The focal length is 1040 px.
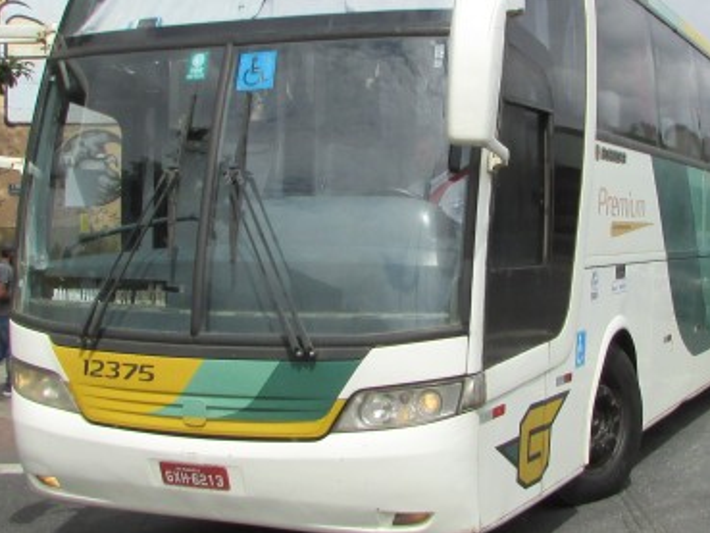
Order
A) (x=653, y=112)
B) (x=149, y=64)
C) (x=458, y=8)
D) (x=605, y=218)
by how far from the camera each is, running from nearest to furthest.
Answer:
(x=458, y=8)
(x=149, y=64)
(x=605, y=218)
(x=653, y=112)

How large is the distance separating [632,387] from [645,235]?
1053 millimetres

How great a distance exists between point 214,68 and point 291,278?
3.50 feet

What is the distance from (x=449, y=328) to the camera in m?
4.29

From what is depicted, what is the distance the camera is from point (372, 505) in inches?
169

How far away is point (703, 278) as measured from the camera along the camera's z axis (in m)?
8.46

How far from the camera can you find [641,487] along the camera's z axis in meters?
6.63

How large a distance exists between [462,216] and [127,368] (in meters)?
1.59

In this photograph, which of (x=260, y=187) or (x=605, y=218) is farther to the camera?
(x=605, y=218)

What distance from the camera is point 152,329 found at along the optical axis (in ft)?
15.0

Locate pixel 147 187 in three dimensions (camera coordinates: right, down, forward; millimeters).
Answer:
(-940, -359, 4734)

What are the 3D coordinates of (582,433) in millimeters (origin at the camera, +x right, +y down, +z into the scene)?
(1211, 889, 5602)

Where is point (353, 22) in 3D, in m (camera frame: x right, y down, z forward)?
(-0.01, -1.09, 4.59)

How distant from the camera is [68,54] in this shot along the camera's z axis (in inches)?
202

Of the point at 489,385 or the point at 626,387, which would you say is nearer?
the point at 489,385

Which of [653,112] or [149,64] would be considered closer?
[149,64]

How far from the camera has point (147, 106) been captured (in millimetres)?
4843

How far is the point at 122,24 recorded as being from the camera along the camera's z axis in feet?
16.7

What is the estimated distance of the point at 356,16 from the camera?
4603mm

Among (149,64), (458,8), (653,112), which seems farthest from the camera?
(653,112)

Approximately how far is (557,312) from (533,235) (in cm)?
49

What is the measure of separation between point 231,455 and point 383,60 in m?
1.80

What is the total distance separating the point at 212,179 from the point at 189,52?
0.67 metres
